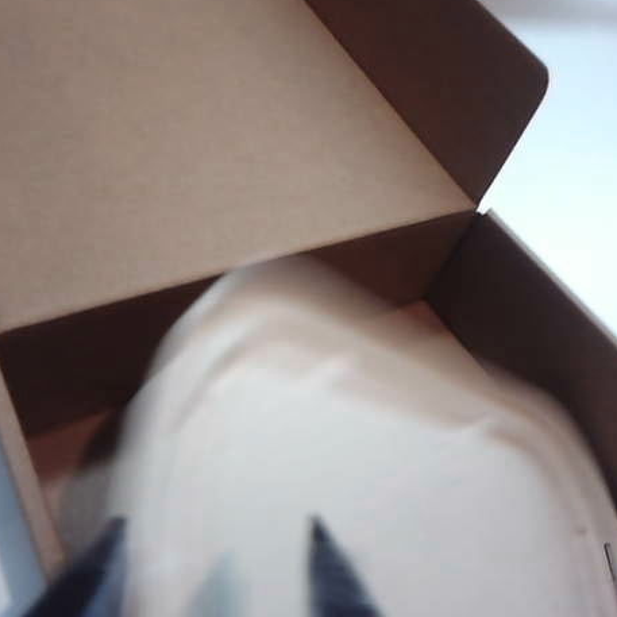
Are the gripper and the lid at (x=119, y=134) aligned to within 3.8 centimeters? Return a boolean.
false
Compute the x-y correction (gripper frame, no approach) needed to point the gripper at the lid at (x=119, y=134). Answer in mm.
left 51; up 21
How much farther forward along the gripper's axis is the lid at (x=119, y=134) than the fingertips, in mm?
162
